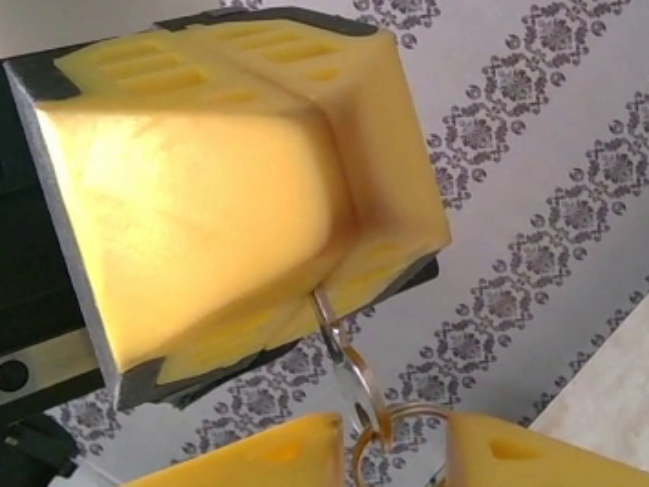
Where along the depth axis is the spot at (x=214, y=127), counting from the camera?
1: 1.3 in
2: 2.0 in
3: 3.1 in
3: 3.1 in
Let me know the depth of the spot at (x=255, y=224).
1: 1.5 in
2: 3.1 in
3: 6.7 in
2: 3.1 in
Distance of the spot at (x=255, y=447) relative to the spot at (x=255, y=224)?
1.0 in.
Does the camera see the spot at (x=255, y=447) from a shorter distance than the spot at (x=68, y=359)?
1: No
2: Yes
2: Yes
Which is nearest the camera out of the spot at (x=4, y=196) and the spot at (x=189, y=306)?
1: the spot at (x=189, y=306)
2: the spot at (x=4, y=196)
1: the spot at (x=189, y=306)
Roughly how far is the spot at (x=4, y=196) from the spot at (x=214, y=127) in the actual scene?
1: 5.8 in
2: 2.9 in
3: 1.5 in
2: 2.9 in
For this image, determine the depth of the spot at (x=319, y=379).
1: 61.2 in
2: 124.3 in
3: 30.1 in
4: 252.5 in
3: 30.1 in
